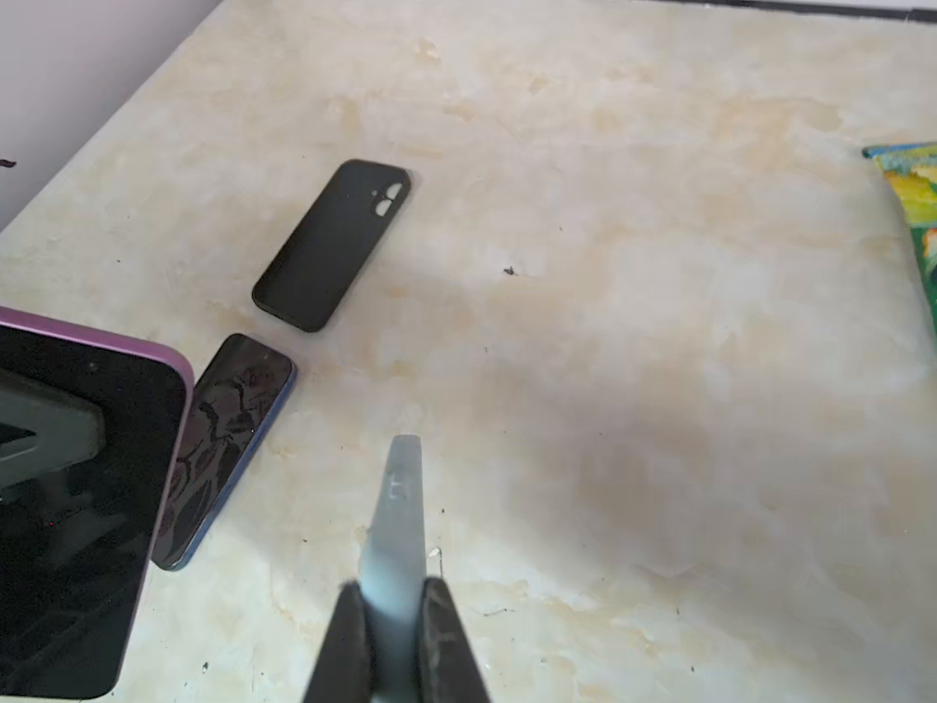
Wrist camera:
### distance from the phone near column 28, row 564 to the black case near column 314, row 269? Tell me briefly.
Looks like 11.1 inches.

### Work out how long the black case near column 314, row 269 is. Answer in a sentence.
My estimate is 5.9 inches.

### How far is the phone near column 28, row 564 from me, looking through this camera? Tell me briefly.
Looks like 7.1 inches.

